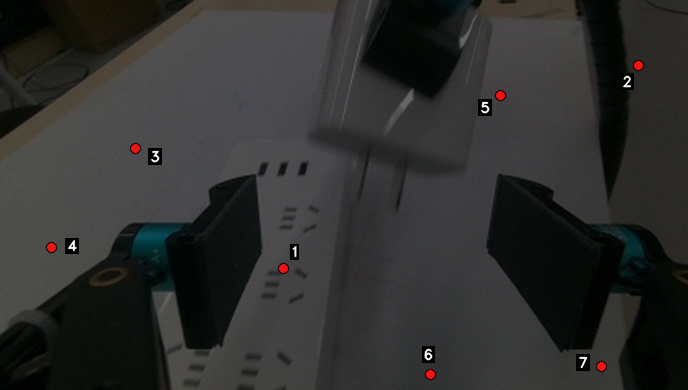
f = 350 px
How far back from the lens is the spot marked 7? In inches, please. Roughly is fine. 6
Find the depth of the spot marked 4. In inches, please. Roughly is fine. 10
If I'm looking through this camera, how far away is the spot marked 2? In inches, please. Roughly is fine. 51
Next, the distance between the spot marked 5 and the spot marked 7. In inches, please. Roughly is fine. 9
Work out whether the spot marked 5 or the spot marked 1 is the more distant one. spot marked 5
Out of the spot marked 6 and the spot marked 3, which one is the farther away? spot marked 3
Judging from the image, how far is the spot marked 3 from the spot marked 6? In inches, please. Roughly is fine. 12
